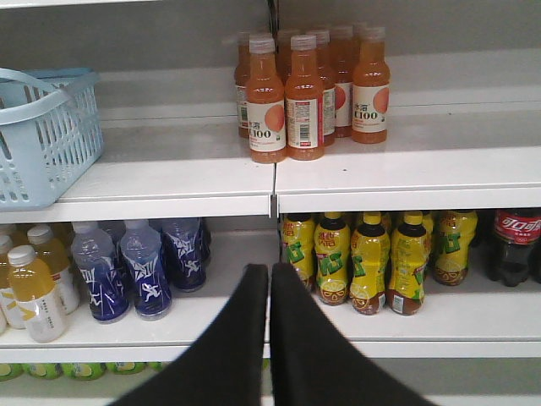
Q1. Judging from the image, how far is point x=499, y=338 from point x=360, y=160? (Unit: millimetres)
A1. 390 millimetres

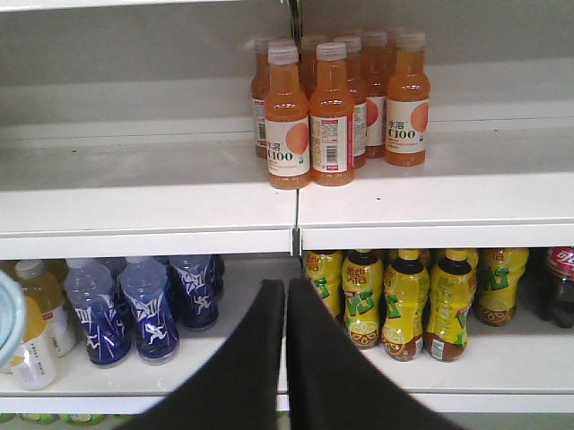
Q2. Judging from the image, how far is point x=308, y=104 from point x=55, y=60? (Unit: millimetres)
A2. 513 millimetres

